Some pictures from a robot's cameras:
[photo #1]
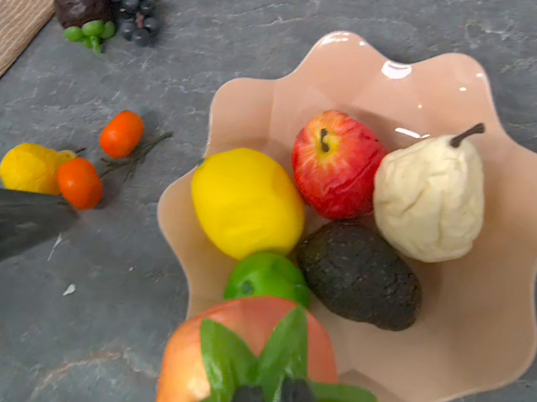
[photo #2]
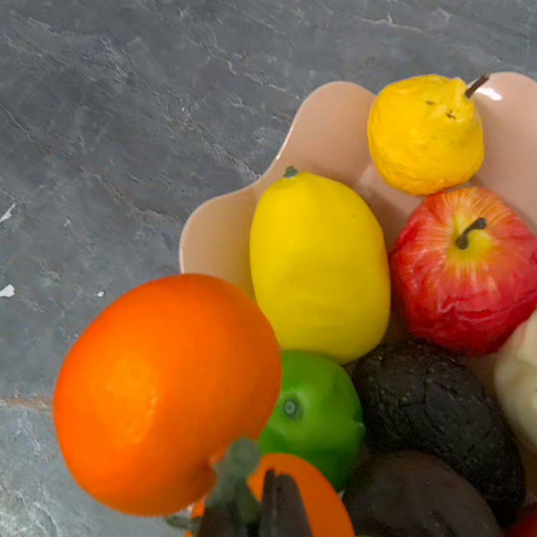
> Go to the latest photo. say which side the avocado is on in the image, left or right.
right
